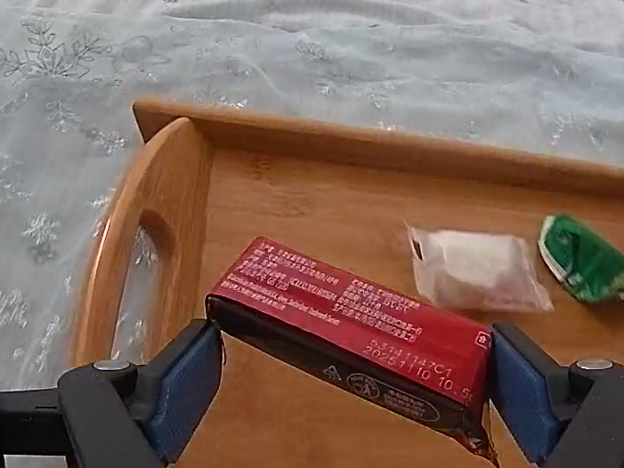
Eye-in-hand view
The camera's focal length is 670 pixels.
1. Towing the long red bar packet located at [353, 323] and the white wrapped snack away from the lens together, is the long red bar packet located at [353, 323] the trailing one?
yes
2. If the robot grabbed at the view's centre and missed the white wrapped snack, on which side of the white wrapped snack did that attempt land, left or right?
left
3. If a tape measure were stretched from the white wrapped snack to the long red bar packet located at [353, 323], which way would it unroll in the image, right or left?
left
